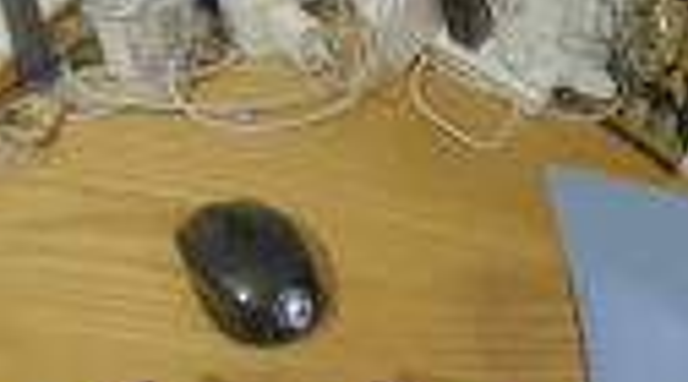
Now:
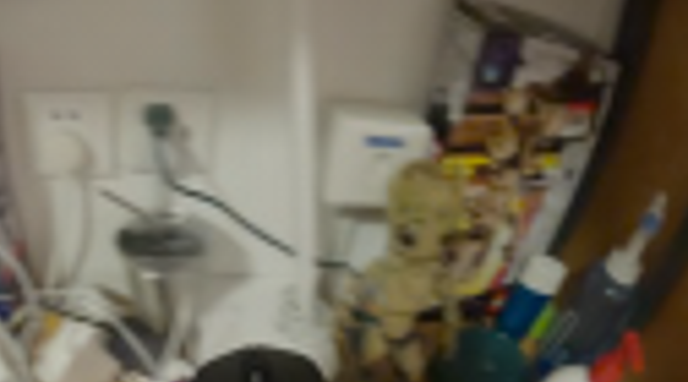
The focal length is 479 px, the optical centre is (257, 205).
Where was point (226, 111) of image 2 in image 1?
out of view
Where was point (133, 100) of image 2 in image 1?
out of view
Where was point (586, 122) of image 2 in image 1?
out of view
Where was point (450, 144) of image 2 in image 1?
out of view
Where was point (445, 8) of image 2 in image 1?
out of view
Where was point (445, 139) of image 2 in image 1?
out of view
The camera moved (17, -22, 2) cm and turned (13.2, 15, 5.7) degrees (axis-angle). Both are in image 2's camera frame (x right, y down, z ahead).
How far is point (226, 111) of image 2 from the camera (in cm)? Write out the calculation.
Match in image 1: out of view, so can't triangulate
Depth by eye ≈ 43.9 cm
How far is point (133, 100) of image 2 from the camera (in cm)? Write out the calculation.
Match in image 1: out of view, so can't triangulate
Depth by eye ≈ 41.7 cm
